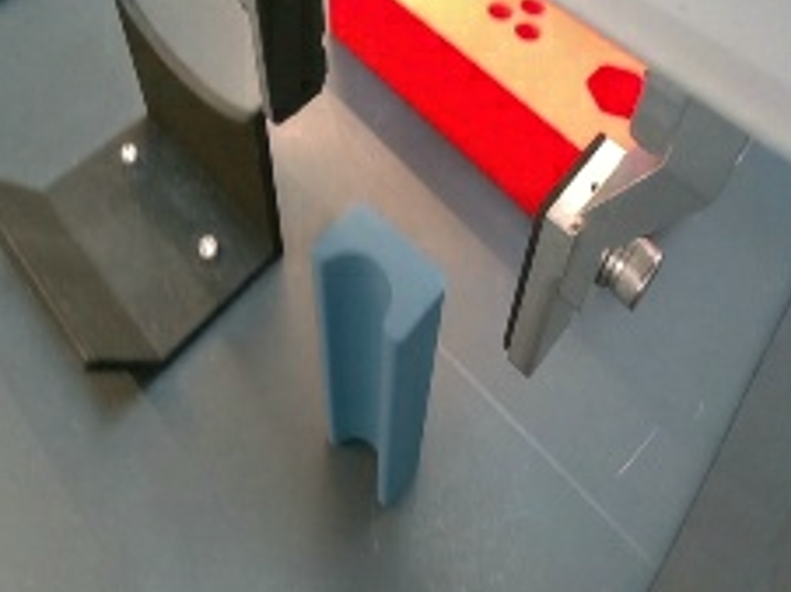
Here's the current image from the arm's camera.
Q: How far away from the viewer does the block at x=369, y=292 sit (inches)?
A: about 7.0 in
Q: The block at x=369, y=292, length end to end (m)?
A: about 0.104 m
